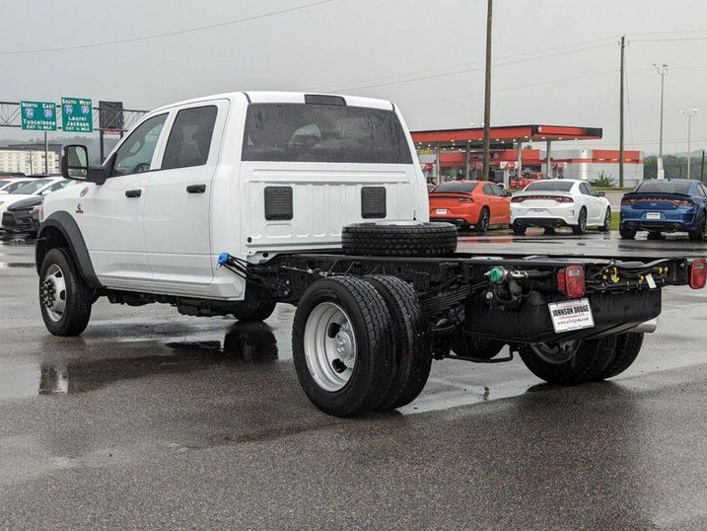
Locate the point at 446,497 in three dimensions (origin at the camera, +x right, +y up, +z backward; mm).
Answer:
(422, -1058, -4631)

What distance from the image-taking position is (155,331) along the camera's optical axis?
1009 cm

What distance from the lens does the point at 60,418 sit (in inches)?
244

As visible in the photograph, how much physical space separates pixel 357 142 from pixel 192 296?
72.6 inches

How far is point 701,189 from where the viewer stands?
25756 mm

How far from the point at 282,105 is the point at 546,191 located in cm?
2107

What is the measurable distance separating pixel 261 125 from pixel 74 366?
2389mm

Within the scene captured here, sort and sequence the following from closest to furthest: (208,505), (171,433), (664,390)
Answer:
1. (208,505)
2. (171,433)
3. (664,390)

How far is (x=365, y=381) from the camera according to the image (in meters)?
5.95

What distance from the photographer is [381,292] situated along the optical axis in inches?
242

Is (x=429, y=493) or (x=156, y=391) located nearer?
(x=429, y=493)

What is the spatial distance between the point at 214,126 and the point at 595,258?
10.0 ft

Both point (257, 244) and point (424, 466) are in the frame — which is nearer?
point (424, 466)

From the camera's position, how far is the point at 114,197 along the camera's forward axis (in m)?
8.89

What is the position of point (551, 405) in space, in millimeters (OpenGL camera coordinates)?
(1290, -908, -6613)

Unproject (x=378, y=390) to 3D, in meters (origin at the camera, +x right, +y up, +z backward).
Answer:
(0.14, -0.73, -5.98)

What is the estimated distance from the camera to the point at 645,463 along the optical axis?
5219mm

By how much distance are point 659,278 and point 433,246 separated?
1.54 meters

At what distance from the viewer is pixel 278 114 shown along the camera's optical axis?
7978 millimetres

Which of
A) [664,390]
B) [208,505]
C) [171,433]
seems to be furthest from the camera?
[664,390]

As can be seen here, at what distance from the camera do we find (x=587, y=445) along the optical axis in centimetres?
559

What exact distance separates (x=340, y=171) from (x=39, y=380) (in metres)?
2.81

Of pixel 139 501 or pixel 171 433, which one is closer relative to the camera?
pixel 139 501
